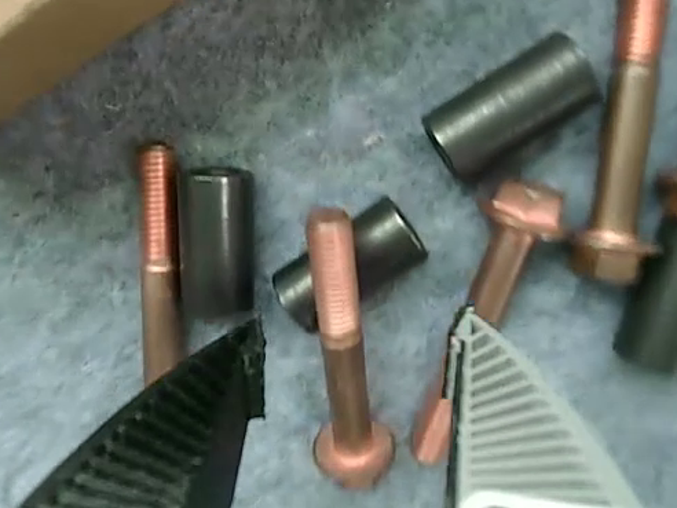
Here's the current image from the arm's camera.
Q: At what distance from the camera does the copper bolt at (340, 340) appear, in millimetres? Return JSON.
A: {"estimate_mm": 136}
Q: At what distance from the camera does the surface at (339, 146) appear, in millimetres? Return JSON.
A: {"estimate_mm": 151}
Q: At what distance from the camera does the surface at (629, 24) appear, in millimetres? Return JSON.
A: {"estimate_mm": 138}
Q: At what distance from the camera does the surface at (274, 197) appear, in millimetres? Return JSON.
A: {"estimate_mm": 154}
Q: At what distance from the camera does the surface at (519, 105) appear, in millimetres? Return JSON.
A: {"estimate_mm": 133}
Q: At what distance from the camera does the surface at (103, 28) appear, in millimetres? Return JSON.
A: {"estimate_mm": 128}
